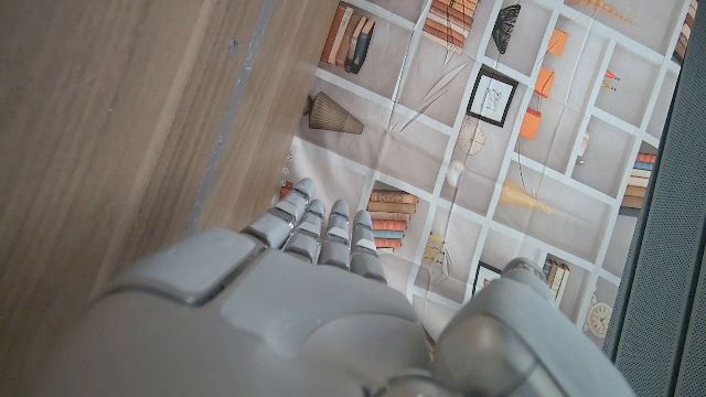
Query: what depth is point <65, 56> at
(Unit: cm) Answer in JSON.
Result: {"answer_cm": 10.9}
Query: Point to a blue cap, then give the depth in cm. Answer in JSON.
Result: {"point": null, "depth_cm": null}
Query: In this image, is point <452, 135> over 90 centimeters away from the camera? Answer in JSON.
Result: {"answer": false}
